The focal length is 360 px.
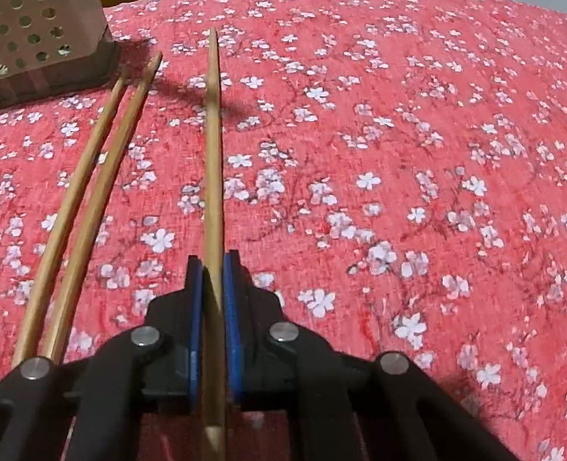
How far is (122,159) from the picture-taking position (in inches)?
6.30

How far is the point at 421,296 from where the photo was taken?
0.126 meters

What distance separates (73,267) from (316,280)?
0.315ft

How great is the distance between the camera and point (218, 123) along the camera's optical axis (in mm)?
172

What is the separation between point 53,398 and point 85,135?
0.158m

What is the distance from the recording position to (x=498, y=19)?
0.871 feet

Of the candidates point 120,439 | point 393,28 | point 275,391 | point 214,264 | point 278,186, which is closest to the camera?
point 120,439

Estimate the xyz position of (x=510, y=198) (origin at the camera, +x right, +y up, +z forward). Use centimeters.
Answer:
(11.3, 1.1, 14.9)

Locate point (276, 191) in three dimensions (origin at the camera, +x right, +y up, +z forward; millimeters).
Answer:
(-3, 17, 151)

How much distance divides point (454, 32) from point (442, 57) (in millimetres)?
56

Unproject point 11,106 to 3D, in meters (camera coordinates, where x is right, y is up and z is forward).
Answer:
(-0.192, 0.084, 0.188)

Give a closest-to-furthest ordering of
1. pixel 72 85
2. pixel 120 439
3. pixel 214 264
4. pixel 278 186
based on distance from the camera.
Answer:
pixel 120 439
pixel 214 264
pixel 278 186
pixel 72 85

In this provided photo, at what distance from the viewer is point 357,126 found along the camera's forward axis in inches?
6.81

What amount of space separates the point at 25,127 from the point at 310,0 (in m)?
0.245

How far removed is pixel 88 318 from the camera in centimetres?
11.7

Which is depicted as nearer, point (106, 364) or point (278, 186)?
point (106, 364)

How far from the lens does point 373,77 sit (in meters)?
0.197

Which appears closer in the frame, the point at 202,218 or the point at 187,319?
the point at 187,319

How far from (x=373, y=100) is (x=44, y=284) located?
7.37 inches

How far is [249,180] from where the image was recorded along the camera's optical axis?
154mm

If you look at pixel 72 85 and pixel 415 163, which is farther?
pixel 72 85

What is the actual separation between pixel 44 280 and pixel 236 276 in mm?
86

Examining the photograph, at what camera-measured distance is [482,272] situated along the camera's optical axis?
0.130m
